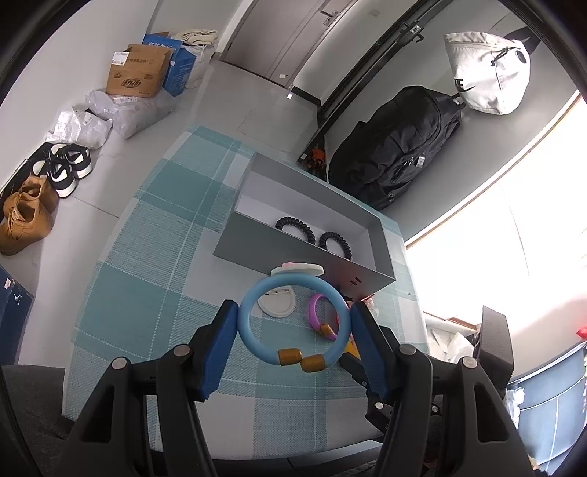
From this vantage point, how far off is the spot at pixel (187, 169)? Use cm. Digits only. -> 23.3
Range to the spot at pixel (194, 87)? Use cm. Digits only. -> 112.6
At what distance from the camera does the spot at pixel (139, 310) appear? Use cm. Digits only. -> 13.9
